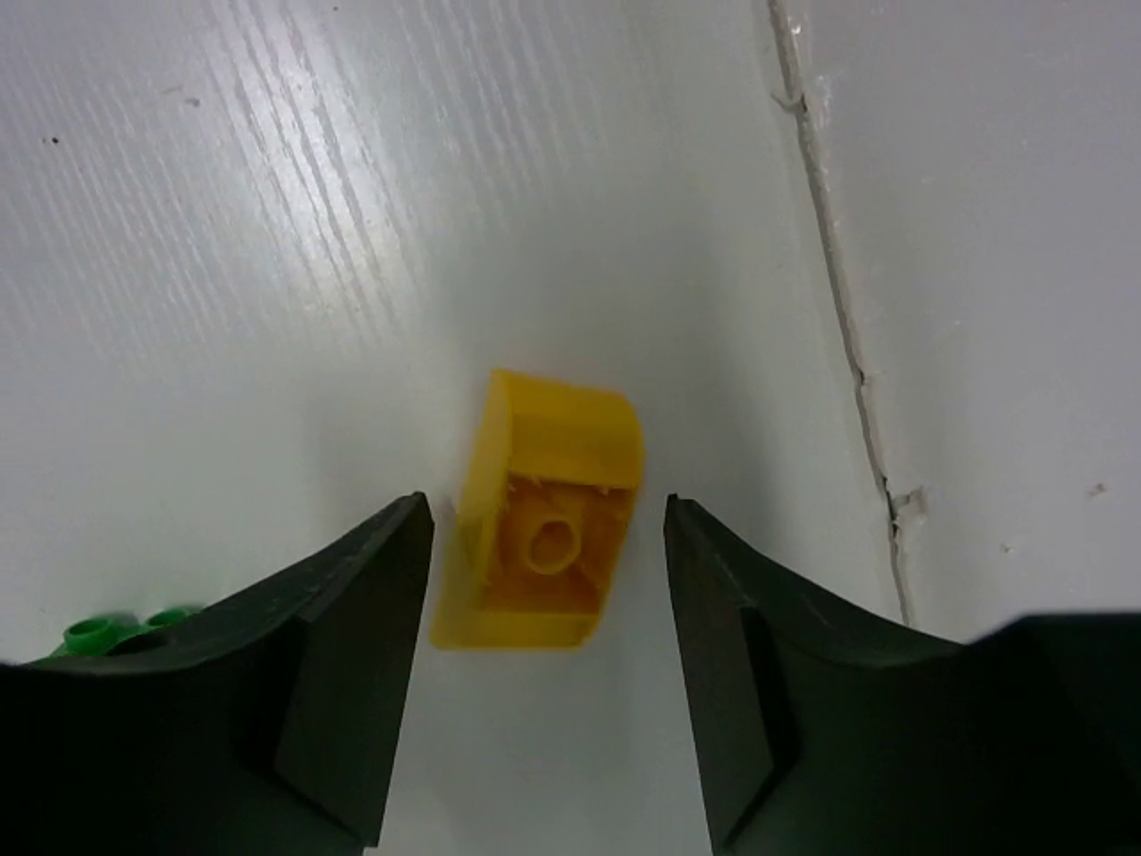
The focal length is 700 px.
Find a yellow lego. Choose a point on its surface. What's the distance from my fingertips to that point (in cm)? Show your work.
Where the fingertips would meet: pixel (545, 515), depth ≈ 14.9 cm
Yellow lego: pixel (557, 462), depth ≈ 14.2 cm
Forward = object depth - fingertip depth = 14.2 - 14.9 = -0.7 cm
Right of the fingertips ≈ 0.3 cm
Down from the fingertips ≈ -1.2 cm
Distance = sqrt(forward^2 + right^2 + down^2) = sqrt((-0.7)^2 + 0.3^2 + (-1.2)^2) = 1.4 cm
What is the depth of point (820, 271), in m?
0.17
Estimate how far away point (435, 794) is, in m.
0.18
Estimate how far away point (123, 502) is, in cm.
15.2
